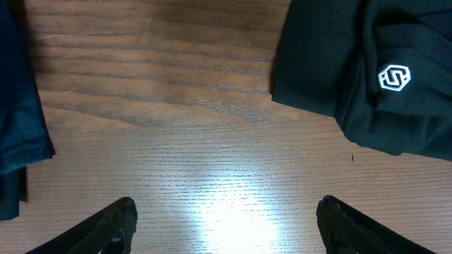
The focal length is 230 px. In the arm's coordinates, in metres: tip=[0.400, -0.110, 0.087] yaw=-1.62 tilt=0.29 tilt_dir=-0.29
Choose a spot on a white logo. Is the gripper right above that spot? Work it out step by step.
White logo: at (394, 76)
Going straight down, the gripper lands at: (218, 148)
Gap right in the image ≈ 0.113 m
Gap up in the image ≈ 0.059 m
Image right, in the arm's axes = (cos(yaw), sin(yaw)) = (cos(-1.62), sin(-1.62)) = (-0.049, -0.999)
Image up, in the arm's axes = (-sin(yaw), cos(yaw)) = (0.999, -0.049)
Move = gap right · image right + gap up · image up = 0.113 · (-0.049, -0.999) + 0.059 · (0.999, -0.049) = (0.053, -0.116) m
Goal = tip + move = (0.400, -0.110) + (0.053, -0.116) = (0.453, -0.226) m
Distance to move = √(0.053² + (-0.116)²) = 0.128 m
Lined up (within 0.02 m)? 0.128 ≥ 0.02, so no
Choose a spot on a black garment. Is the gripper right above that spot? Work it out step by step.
Black garment: at (349, 38)
Going straight down, the gripper lands at: (218, 148)
Gap right in the image ≈ 0.099 m
Gap up in the image ≈ 0.088 m
Image right, in the arm's axes = (cos(yaw), sin(yaw)) = (cos(-1.62), sin(-1.62)) = (-0.049, -0.999)
Image up, in the arm's axes = (-sin(yaw), cos(yaw)) = (0.999, -0.049)
Move = gap right · image right + gap up · image up = 0.099 · (-0.049, -0.999) + 0.088 · (0.999, -0.049) = (0.083, -0.103) m
Goal = tip + move = (0.400, -0.110) + (0.083, -0.103) = (0.483, -0.213) m
Distance to move = √(0.083² + (-0.103)²) = 0.132 m
Lined up (within 0.02 m)? 0.132 ≥ 0.02, so no
